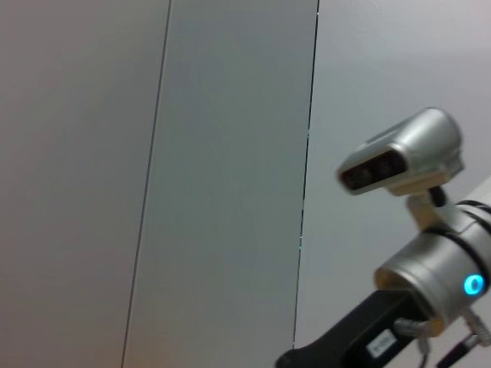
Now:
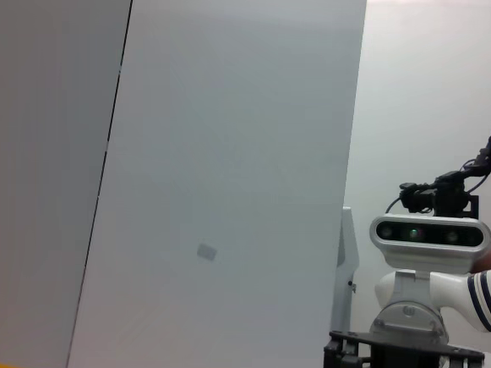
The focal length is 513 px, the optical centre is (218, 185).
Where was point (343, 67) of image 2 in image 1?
out of view
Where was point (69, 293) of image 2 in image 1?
[284, 341]
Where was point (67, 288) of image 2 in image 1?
[282, 336]
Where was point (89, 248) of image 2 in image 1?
[297, 296]
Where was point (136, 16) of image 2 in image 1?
[320, 73]
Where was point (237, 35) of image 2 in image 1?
[426, 71]
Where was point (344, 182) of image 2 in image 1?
out of view
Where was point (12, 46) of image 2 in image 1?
[221, 119]
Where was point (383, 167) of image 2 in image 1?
out of view
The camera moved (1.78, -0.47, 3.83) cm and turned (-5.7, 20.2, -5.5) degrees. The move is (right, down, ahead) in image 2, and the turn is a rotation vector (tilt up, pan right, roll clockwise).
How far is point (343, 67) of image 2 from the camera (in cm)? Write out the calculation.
Match in image 1: out of view, so can't triangulate
Depth by eye ≈ 83.5 cm
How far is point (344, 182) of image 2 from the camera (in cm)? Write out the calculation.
Match in image 1: out of view, so can't triangulate
Depth by eye ≈ 79.7 cm
